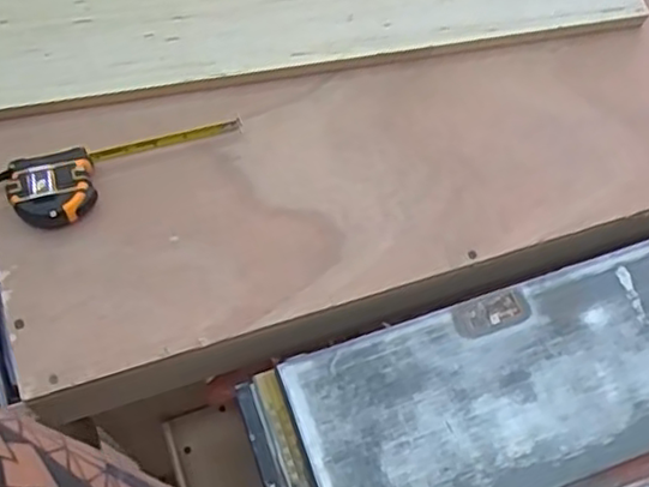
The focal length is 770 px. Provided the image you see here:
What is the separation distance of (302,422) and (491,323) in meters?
0.173

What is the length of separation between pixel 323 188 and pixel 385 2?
0.672 feet

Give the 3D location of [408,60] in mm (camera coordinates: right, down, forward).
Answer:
(78, -173, 719)

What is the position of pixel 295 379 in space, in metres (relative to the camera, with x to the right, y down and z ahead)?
(-0.023, 0.104, 0.600)

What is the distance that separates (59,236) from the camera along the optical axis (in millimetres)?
620

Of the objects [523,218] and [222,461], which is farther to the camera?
[222,461]

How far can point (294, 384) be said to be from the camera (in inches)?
23.57

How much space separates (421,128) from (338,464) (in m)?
0.301

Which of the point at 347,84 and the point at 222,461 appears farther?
the point at 222,461

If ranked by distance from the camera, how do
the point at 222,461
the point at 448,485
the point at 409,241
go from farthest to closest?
1. the point at 222,461
2. the point at 409,241
3. the point at 448,485

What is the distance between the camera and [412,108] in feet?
2.303

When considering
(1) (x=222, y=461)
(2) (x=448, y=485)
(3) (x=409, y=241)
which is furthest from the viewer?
(1) (x=222, y=461)

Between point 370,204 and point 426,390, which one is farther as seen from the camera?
point 370,204

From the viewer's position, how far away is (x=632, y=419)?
0.616m

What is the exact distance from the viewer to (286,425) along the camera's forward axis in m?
0.607

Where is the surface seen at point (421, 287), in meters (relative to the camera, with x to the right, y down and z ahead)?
(0.082, 0.037, 0.665)

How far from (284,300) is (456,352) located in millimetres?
143

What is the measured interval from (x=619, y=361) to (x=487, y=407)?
0.117 meters

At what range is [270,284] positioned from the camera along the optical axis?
628 mm

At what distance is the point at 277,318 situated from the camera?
621mm

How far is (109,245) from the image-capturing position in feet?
2.040

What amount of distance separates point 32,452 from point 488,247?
0.431 metres

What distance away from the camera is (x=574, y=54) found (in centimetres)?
73.9
